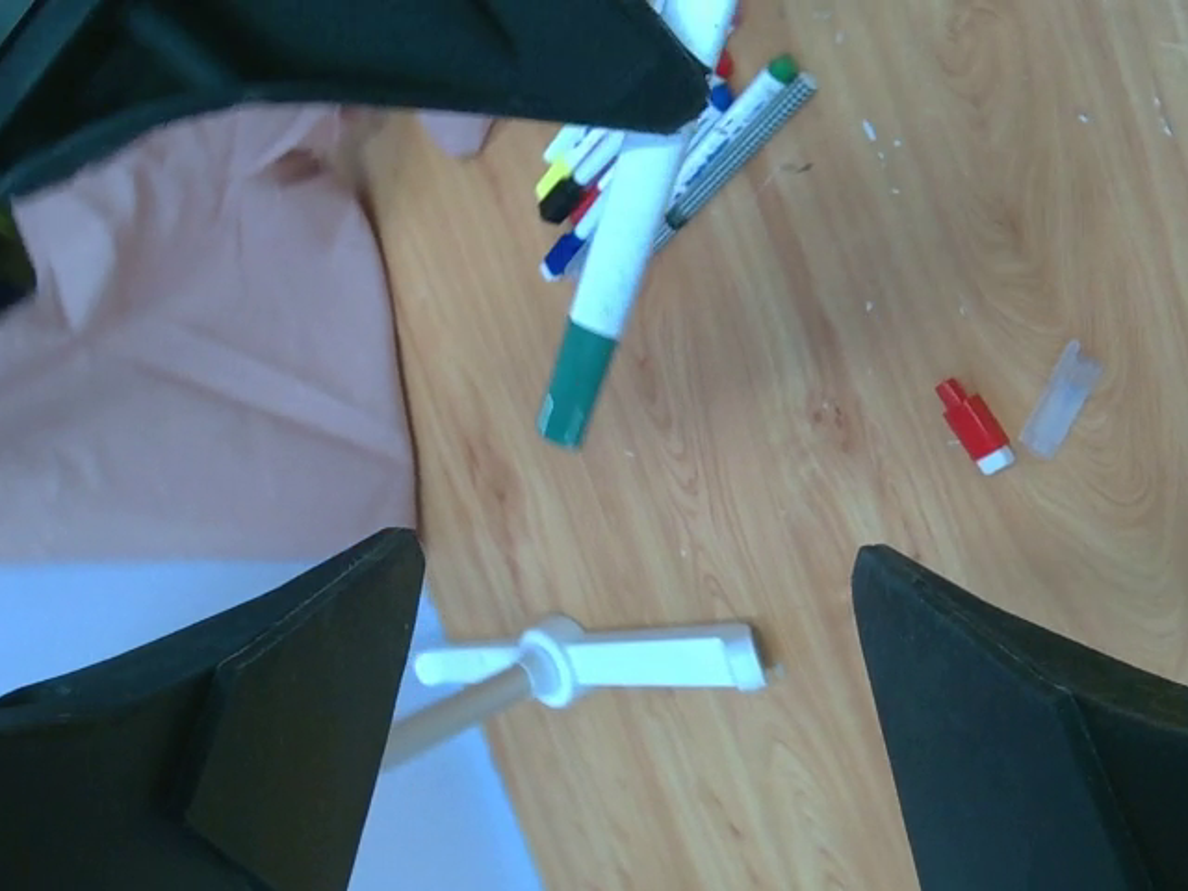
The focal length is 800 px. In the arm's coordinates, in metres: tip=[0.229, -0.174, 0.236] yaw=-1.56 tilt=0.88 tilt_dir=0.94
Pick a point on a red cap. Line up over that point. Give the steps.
Red cap: pixel (975, 427)
Where the gripper would land: (1055, 346)
Error right in the image ≈ -0.019 m
Error up in the image ≈ -0.035 m
Image right, in the arm's axes = (cos(yaw), sin(yaw)) = (cos(-1.56), sin(-1.56)) = (0.011, -1.000)
Image up, in the arm's axes = (-sin(yaw), cos(yaw)) = (1.000, 0.011)
Move = error right × image right + error up × image up = -0.019 × (0.011, -1.000) + (-0.035) × (1.000, 0.011) = (-0.035, 0.019) m
Target = tip + move = (0.229, -0.174) + (-0.035, 0.019) = (0.194, -0.155) m
Distance to move = √((-0.035)² + 0.019²) = 0.040 m
Lined up before the move (within 0.02 m)? 0.040 ≥ 0.02, so no
